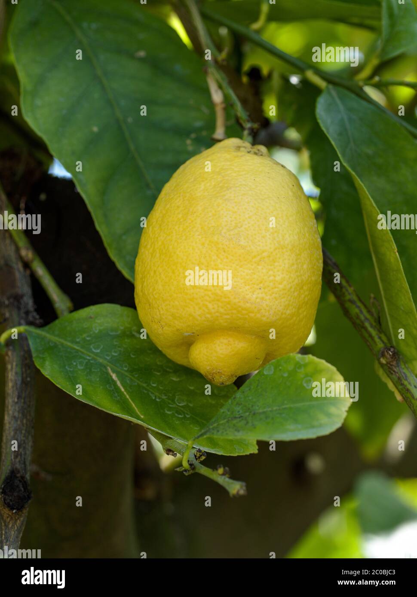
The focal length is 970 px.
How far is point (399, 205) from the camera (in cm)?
41.3
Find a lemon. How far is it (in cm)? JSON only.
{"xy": [230, 264], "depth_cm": 35.9}
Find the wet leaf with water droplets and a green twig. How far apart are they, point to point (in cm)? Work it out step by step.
Wet leaf with water droplets: at (128, 374), depth ≈ 39.8 cm
Green twig: at (213, 474), depth ≈ 33.9 cm
Difference in the image plane ≈ 4.6 cm
Depth difference = 39.8 - 33.9 = 5.9 cm
Total distance = sqrt(difference in the image plane^2 + depth difference^2) = sqrt(4.6^2 + 5.9^2) = 7.5 cm
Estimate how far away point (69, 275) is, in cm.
51.4
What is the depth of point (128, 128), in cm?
45.3
